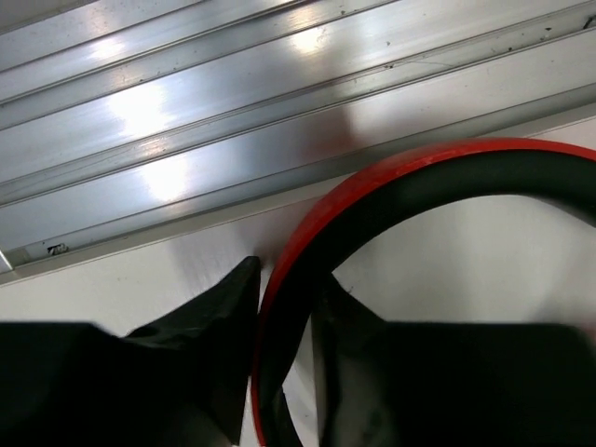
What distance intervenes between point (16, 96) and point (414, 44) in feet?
0.518

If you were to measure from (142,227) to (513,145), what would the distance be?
0.476 ft

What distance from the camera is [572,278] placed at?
15.2cm

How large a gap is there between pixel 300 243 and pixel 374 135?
2.53 inches

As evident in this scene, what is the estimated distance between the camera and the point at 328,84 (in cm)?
14.2

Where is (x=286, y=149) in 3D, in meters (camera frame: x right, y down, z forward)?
(-0.005, -0.032, 0.150)

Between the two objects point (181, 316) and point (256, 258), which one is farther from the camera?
point (256, 258)

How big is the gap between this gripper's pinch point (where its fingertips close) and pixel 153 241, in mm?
55

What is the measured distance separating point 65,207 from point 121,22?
8.0 cm

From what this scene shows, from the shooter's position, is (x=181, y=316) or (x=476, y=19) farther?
(x=476, y=19)

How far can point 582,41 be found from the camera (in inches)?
5.21

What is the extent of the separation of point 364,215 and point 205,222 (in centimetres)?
7.3

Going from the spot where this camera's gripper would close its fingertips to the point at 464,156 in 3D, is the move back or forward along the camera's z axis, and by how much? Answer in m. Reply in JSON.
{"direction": "back", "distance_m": 0.047}

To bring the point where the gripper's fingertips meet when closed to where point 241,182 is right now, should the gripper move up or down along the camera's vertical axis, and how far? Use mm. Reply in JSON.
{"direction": "up", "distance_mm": 35}

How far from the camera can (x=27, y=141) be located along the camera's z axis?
15.0 cm

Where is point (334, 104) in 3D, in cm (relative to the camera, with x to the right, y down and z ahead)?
(1.4, -4.8, 14.4)

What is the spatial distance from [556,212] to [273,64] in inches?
4.89

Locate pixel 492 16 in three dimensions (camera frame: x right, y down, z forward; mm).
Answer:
(71, -77, 132)

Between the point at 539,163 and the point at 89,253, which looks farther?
the point at 89,253

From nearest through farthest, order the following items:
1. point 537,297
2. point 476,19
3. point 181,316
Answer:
1. point 181,316
2. point 476,19
3. point 537,297

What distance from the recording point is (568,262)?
149 millimetres

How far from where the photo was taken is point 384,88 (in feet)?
0.466

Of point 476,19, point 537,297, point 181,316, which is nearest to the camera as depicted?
point 181,316

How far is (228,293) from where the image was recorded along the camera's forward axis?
0.337 ft

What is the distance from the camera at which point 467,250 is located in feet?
0.484

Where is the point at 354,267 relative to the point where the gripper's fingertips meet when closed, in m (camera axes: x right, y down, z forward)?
(0.029, 0.000, 0.001)

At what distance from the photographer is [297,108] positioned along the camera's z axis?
0.145 m
